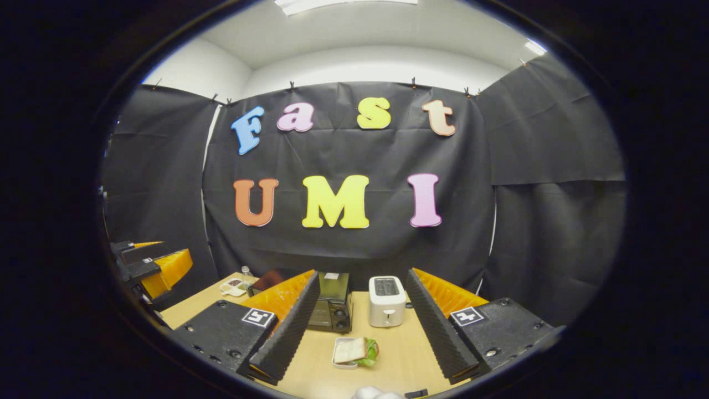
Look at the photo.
How far back from the lens is the surface at <460, 238> (centimetres)? No need to be exact. Reply in plain English.
Answer: The distance from the camera to the surface at <460, 238> comes out to 83 centimeters.
Looking at this photo, what's the depth of the surface at <380, 299> (centimetres)? No need to be exact. Reply in plain English.
Answer: In this image, the depth of the surface at <380, 299> is roughly 49 centimeters.
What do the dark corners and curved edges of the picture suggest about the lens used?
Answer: They suggest a very wide fisheye lens, which leaves a rounded view with black around it.
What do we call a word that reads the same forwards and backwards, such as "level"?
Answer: A word that reads the same in both directions is called a palindrome.
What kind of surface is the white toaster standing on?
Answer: A light wood-coloured tabletop
Check if the point at pixel <387, 301> is closer to camera than the surface at <270, 276>. (yes/no)
Answer: yes
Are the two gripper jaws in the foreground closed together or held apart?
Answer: The two gripper jaws are held apart, with a gap between them.
